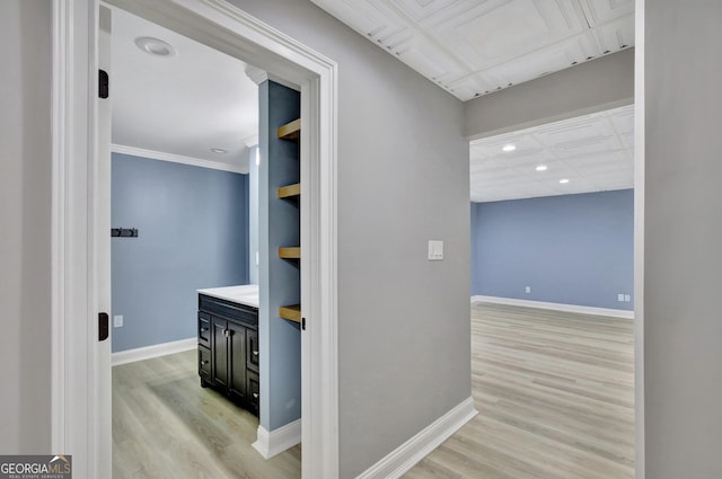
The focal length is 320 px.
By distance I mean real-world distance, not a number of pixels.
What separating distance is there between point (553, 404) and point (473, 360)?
3.89ft

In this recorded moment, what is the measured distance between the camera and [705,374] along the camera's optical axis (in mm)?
567

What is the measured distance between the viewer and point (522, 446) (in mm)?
2137

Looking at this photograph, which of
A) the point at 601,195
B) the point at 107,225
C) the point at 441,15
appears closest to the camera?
the point at 107,225

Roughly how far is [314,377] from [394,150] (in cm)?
130

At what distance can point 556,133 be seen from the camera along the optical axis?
3199 millimetres

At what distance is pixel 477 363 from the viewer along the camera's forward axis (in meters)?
3.79

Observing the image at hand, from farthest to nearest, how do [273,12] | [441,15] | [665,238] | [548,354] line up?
[548,354]
[441,15]
[273,12]
[665,238]

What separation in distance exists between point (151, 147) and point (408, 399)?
159 inches

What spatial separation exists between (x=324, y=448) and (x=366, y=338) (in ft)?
1.73

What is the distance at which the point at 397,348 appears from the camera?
6.22ft

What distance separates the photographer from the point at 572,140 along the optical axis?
3404 millimetres

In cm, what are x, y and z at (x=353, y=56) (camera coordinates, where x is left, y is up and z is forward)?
(4, 93, 165)

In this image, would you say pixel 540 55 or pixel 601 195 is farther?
pixel 601 195

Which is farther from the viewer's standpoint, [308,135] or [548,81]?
[548,81]

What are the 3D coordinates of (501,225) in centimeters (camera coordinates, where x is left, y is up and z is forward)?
(-348, 34, 798)

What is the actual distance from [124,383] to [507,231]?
7.73m

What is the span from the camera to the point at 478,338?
4.86 meters

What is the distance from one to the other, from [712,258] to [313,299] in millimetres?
1300

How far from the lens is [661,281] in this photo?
0.72 m

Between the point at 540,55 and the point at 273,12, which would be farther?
the point at 540,55

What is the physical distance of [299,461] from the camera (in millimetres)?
2012

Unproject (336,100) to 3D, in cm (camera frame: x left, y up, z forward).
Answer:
(12, 67, 155)
